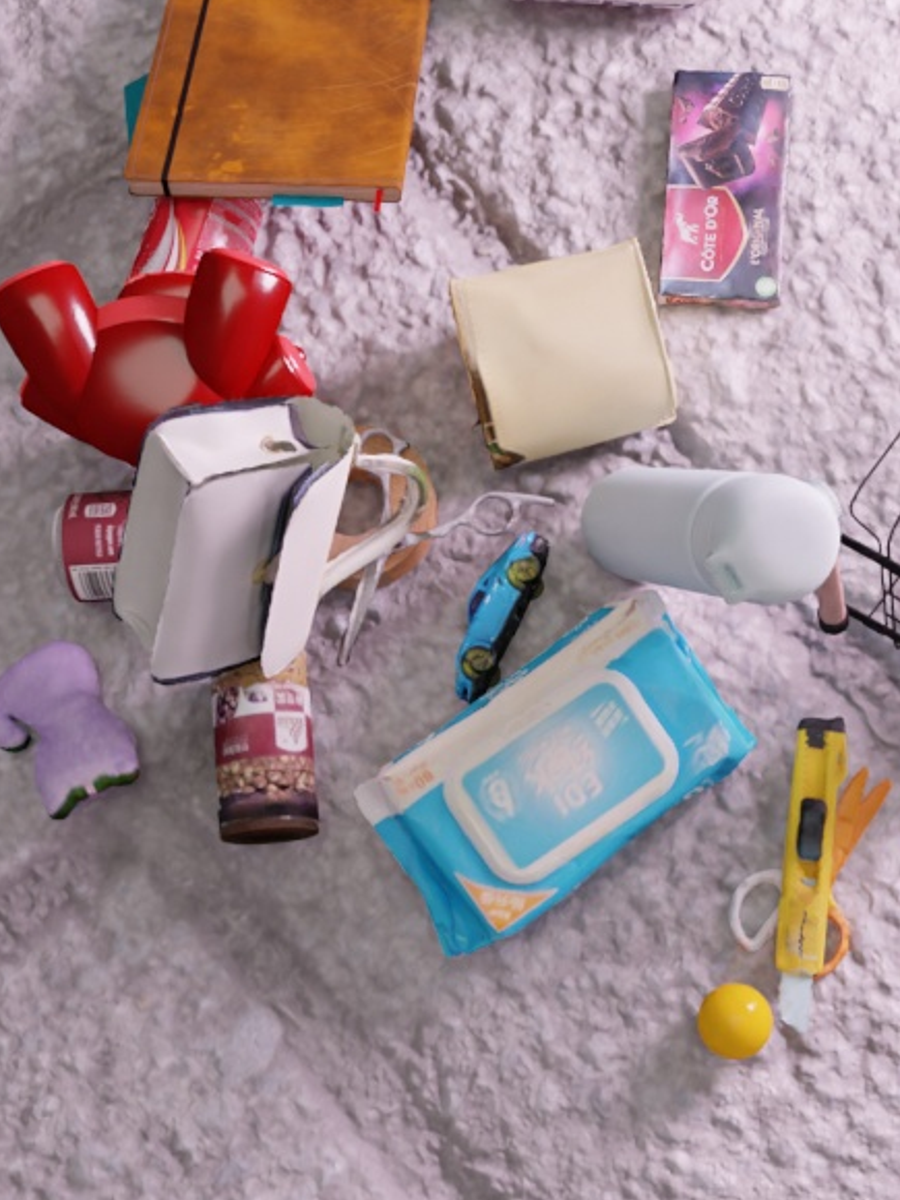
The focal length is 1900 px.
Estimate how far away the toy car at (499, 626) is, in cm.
107.8
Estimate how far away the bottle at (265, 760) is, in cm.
106.3
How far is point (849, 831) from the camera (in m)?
1.04
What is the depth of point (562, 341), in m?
1.06
